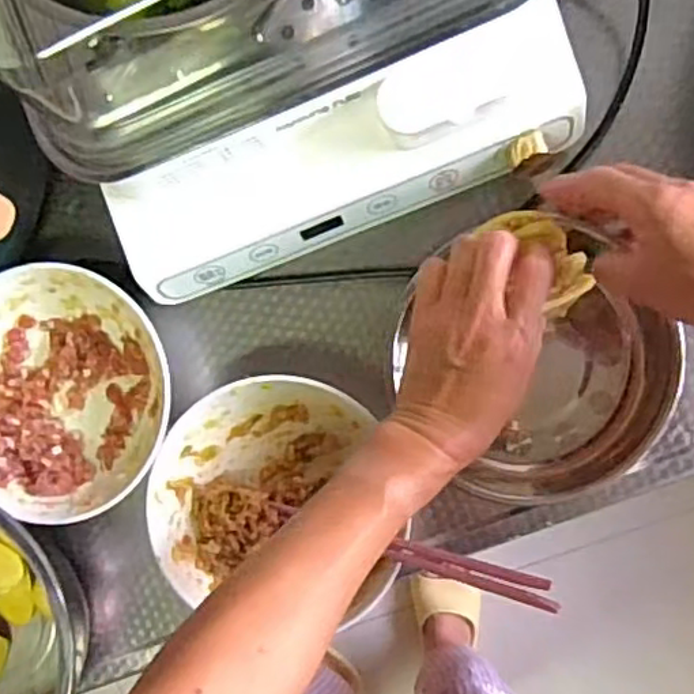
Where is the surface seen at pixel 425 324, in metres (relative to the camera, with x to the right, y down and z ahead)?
(0.047, -0.010, 0.488)

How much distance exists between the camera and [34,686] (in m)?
0.594

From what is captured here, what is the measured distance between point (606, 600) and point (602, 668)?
126 millimetres

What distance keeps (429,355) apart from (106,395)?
254 millimetres

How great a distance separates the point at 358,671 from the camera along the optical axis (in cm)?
134.8

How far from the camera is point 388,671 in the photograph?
1.324 metres

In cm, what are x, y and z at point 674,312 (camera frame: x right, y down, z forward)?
(17.2, -1.5, 43.3)

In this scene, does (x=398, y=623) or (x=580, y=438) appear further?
(x=398, y=623)

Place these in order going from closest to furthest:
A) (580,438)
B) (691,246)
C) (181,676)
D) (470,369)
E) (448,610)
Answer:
(181,676) < (691,246) < (470,369) < (580,438) < (448,610)

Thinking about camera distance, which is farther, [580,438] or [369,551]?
[580,438]

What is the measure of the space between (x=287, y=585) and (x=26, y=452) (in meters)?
0.280

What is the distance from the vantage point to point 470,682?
86.8 centimetres

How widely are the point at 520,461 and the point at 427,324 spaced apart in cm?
14.1

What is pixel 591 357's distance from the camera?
0.564m

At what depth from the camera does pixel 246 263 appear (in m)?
0.562

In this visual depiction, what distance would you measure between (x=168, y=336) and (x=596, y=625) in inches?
44.79

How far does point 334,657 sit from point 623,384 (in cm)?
95.6

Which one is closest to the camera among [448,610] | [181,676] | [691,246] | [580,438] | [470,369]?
[181,676]

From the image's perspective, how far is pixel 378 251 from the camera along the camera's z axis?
60.4 cm

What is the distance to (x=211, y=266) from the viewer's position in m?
0.556

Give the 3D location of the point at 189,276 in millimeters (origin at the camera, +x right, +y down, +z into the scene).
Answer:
(-109, -44, 558)

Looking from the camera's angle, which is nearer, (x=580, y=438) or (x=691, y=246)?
(x=691, y=246)

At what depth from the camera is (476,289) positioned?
472 mm
